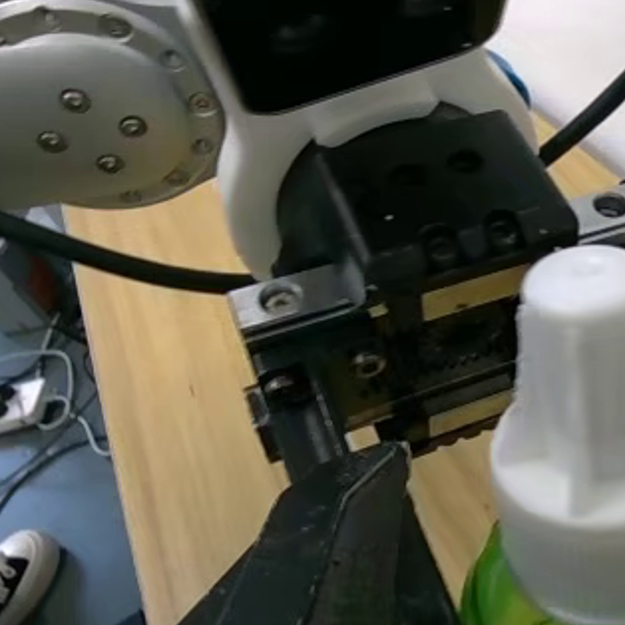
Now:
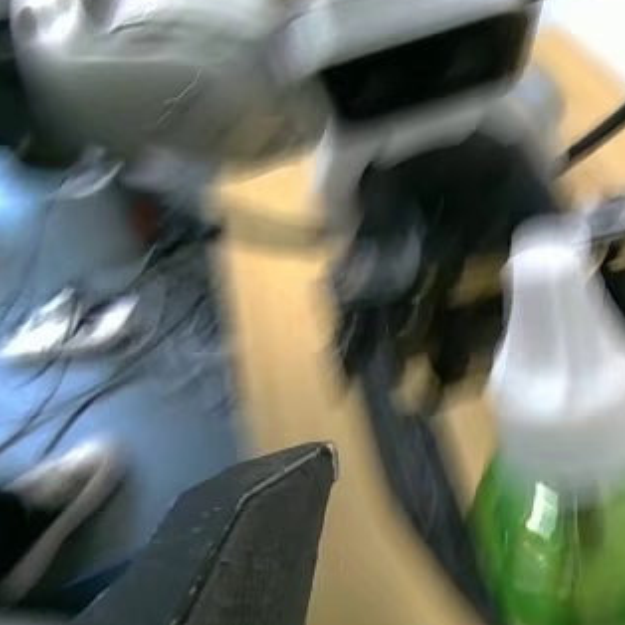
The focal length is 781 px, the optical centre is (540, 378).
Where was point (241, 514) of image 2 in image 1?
on the gripper
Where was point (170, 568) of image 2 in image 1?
on the gripper
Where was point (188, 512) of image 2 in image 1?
on the gripper
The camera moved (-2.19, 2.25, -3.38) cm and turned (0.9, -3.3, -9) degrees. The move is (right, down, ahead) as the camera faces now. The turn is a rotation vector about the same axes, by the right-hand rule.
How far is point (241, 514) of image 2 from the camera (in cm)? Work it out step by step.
Match in image 1: it moves with the camera, so can't triangulate
Depth ≈ 7.5 cm
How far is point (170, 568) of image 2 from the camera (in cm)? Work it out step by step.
Match in image 1: it moves with the camera, so can't triangulate
Depth ≈ 6.8 cm
